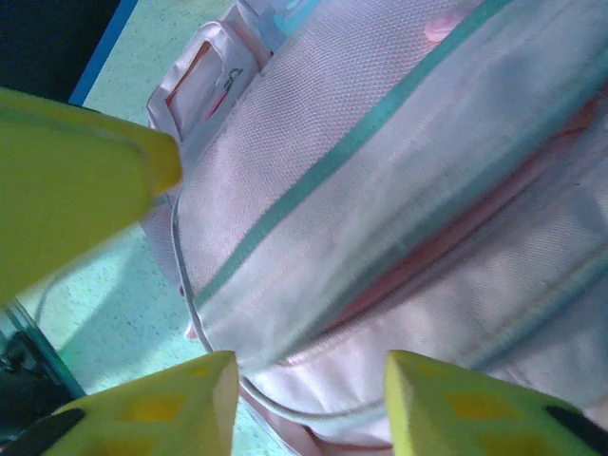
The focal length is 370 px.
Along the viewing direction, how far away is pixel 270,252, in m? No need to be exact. ~0.16m.
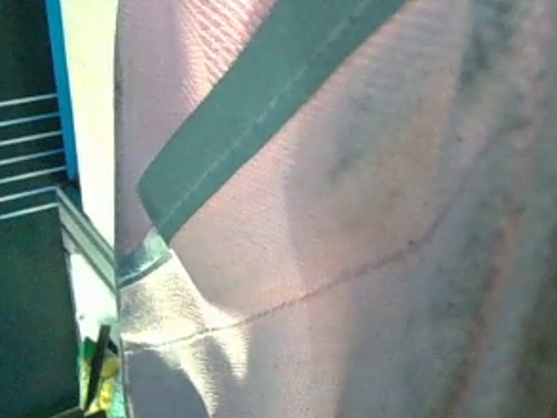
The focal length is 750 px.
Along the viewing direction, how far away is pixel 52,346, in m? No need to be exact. ~0.83m.
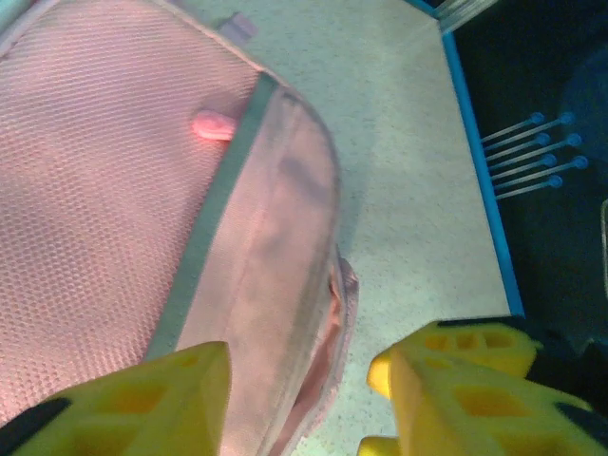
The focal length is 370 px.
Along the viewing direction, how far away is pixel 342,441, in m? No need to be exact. ~0.33m.
